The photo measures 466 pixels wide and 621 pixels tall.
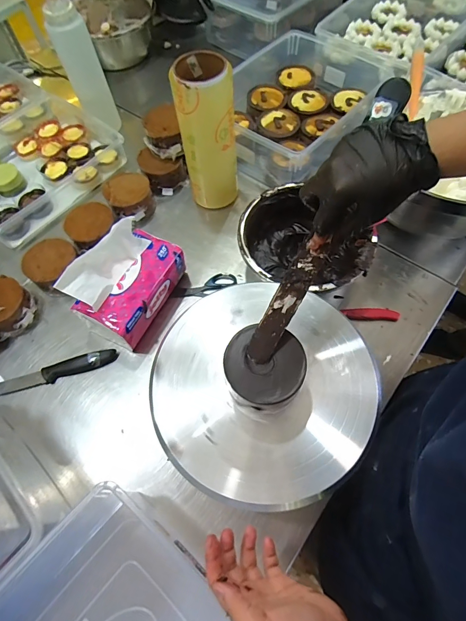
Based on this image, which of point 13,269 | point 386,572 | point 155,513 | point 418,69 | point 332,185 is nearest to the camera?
point 332,185

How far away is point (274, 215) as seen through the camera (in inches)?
25.89

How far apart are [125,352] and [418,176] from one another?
0.511 metres

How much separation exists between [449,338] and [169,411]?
1150 mm

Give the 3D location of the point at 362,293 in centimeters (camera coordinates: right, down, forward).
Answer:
(24.3, -3.2, 64.3)

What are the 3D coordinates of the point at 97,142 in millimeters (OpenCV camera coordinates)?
(-329, -408, 836)

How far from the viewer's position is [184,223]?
747mm

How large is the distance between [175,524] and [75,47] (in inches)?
35.22

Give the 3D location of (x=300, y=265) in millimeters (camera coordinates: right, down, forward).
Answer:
(77, -51, 389)

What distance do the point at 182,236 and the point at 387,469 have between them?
554mm

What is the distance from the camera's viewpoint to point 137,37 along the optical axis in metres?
0.929

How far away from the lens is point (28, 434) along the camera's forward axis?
55.6 centimetres

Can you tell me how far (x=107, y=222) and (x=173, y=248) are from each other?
6.37 inches

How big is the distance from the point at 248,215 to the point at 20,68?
2.950 feet

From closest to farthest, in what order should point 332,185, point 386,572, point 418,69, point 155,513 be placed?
point 332,185 < point 386,572 < point 155,513 < point 418,69

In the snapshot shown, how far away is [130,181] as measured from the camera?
27.97 inches

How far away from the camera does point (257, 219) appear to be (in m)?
0.652

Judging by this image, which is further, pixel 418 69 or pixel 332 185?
pixel 418 69

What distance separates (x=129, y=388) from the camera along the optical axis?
58.6 cm

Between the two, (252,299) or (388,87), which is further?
(252,299)

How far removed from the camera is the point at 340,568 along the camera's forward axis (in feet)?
1.516

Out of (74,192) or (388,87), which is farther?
(74,192)

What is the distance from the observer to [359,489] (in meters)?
0.451
